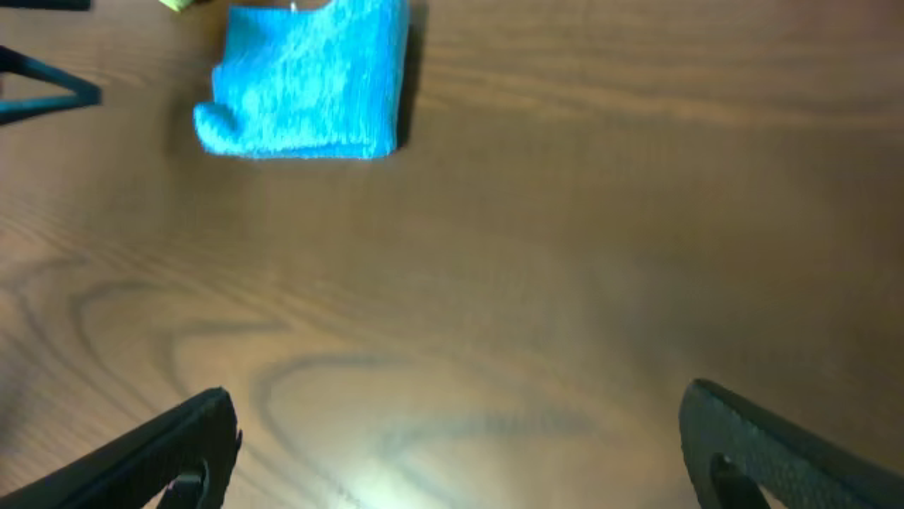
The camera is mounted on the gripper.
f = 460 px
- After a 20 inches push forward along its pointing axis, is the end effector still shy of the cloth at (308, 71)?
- No.
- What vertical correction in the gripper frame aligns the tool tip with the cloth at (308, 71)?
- Shift 2.1 inches up.
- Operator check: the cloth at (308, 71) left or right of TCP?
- Left, no doubt.
